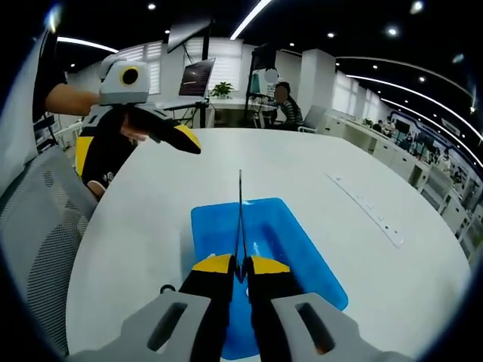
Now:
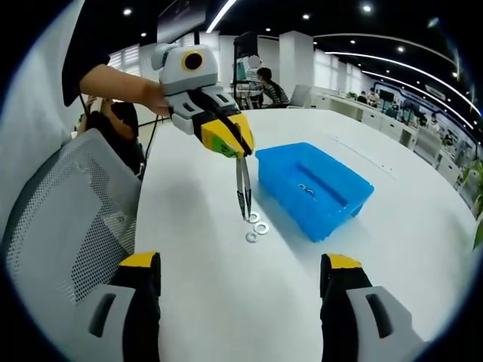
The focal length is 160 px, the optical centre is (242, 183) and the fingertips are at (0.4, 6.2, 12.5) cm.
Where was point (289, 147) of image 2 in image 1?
[252, 203]
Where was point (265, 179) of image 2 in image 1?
[196, 246]
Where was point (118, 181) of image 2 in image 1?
[75, 201]
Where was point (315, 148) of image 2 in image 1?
[288, 208]
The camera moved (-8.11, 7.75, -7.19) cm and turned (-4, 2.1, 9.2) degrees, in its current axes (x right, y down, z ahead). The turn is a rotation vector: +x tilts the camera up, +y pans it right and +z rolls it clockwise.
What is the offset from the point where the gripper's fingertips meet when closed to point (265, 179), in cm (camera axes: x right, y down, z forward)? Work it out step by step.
Match in image 1: (196, 246)
Lens distortion: small
Without the rotation = (196, 246) rotated by (4, -2.1, -9.2) degrees = (201, 241)
Shift in x = 201 - 265 = -64 px
Pixels from centre = 201 - 242 = -41 px
Depth = (focal length * move right - pixels from centre * move ahead) / shift = (160 * (-8.11) - (-41) * (-7.19)) / (-64) = (-1297.6 - 294.79) / (-64) = -1592.39 / (-64) = 24.9 cm
Right of the camera = (x - centre x) * depth / focal length = (265 - 242) * 24.9 / 160 = 3.6 cm
Down from the camera = (y - centre y) * depth / focal length = (179 - 183) * 24.9 / 160 = -0.6 cm
From the fingertips = (right, down, depth) - fingertips = (3.6, -0.6, 24.9) - (0.4, 6.2, 12.5) = (3.2, -6.8, 12.4) cm
Between the fingers? no
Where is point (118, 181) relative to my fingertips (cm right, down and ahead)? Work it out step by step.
Match in image 1: (75, 201)
Lens distortion: too large to triangulate
Depth ≈ 23.3 cm
Right of the camera ≈ -23.2 cm
Down from the camera ≈ -0.5 cm
From the fingertips = (right, down, depth) - fingertips = (-23.2, -0.5, 23.3) - (0.4, 6.2, 12.5) = (-23.6, -6.7, 10.8) cm
Between the fingers? no
